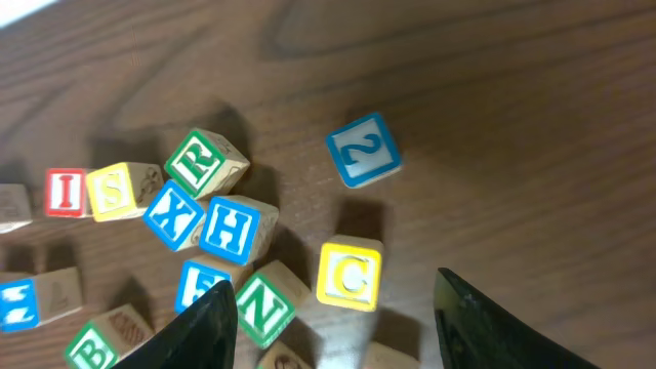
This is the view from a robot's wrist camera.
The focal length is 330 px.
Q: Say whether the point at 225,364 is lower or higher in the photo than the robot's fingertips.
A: Lower
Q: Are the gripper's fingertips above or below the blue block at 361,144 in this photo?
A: Below
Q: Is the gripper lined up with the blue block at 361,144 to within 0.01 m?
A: No
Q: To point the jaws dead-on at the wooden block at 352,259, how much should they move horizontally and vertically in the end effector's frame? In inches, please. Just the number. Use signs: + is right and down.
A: 0.5, 1.2
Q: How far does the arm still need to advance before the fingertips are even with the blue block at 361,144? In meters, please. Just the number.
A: 0.086
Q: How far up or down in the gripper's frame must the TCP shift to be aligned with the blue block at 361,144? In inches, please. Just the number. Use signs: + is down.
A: -0.8
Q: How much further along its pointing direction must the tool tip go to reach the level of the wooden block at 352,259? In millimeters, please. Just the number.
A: 62
